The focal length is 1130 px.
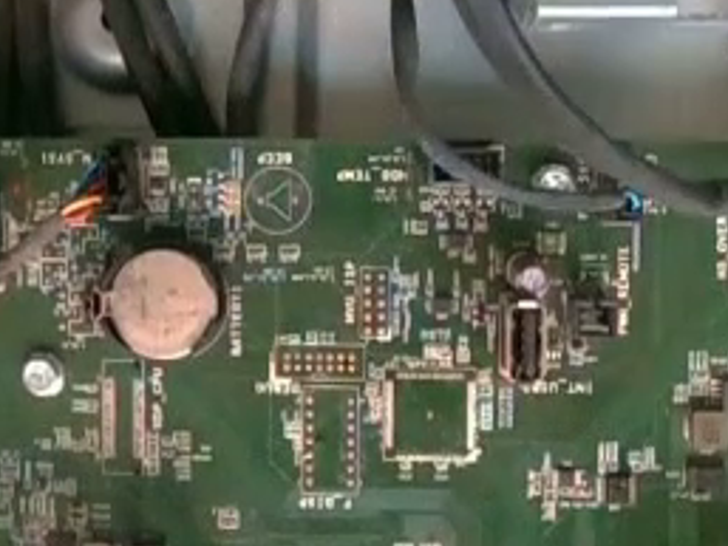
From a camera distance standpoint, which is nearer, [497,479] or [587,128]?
[587,128]

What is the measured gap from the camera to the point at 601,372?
20.6 cm

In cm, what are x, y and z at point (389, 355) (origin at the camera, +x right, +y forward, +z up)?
(0.5, 20.8, -1.5)

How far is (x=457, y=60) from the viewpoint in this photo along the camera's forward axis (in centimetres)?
21.7

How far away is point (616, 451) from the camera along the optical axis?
207 millimetres

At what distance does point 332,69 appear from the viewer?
22.0 cm

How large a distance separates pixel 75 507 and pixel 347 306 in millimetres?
64

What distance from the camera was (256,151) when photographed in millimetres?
207

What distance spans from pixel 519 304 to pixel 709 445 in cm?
4.6

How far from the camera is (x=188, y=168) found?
8.20 inches

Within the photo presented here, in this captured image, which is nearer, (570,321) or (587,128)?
(587,128)

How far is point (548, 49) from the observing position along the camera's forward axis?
0.22m

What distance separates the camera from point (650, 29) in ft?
0.42

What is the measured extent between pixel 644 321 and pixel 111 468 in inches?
4.03

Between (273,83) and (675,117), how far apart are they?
0.08 m

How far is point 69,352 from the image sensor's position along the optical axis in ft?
0.69

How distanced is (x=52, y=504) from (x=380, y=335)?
7.0 centimetres

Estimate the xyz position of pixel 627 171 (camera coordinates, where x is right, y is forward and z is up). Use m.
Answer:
(0.039, 0.167, 0.015)

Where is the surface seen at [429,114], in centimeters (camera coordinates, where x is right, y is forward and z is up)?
(1.3, 21.7, 3.1)

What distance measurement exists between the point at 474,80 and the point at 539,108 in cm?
6.8
